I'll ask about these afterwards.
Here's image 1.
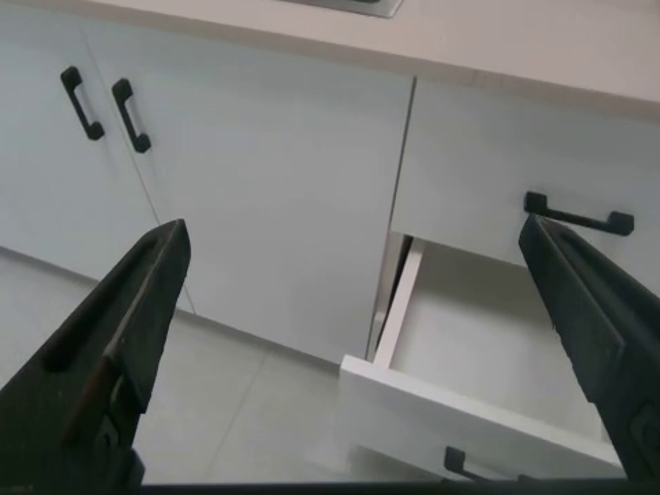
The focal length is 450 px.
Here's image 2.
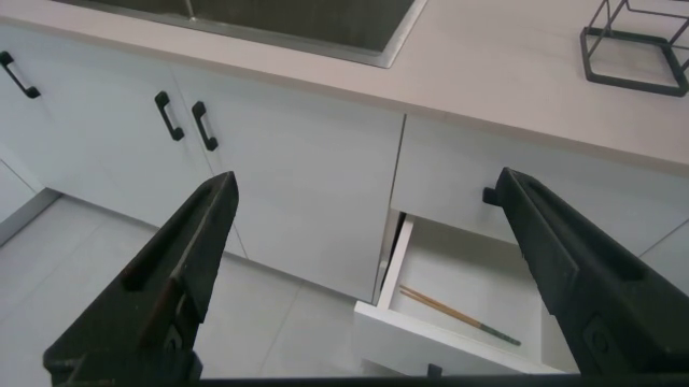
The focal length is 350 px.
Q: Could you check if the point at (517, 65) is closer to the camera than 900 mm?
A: yes
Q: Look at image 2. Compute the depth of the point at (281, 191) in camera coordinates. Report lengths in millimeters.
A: 604
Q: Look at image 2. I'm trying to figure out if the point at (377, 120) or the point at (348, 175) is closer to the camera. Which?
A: point at (377, 120)
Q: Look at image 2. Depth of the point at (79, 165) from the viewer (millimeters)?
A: 811
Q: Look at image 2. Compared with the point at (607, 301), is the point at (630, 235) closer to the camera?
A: no
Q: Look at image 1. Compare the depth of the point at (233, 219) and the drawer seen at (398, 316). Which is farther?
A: point at (233, 219)
